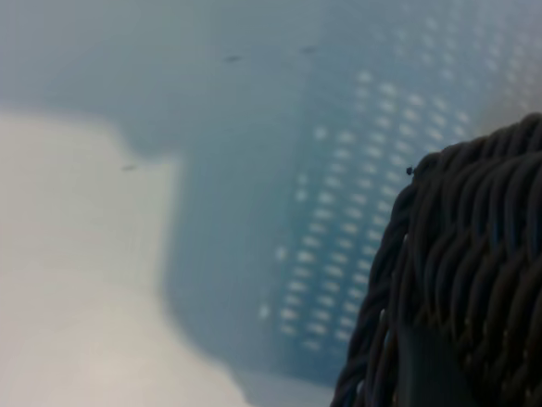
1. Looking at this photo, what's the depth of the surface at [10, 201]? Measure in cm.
17.7 cm
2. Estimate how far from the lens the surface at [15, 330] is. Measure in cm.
18.9 cm
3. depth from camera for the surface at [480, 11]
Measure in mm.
214 mm
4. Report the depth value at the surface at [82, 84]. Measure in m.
0.174 m
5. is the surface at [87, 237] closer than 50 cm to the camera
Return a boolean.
true
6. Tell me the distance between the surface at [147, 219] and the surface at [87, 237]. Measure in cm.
2.3 cm
